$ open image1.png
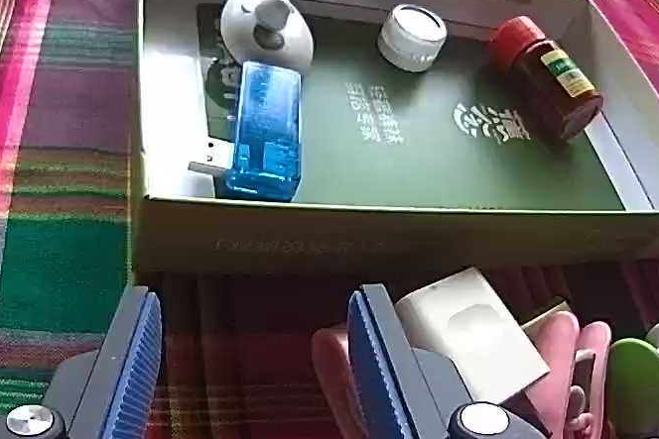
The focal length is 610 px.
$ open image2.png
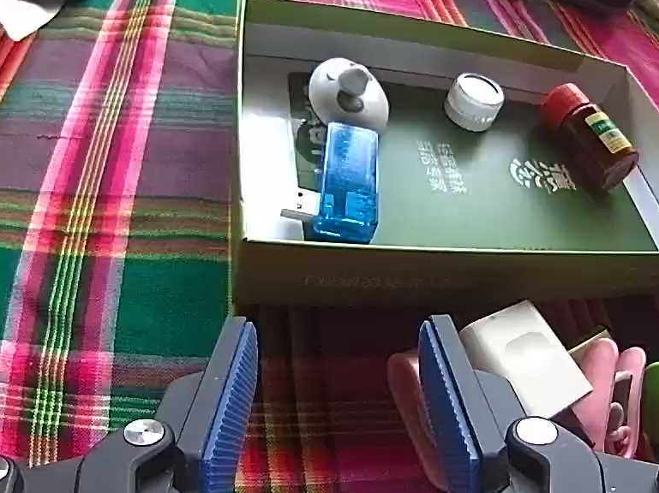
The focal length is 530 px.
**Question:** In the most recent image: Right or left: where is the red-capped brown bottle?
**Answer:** Right.

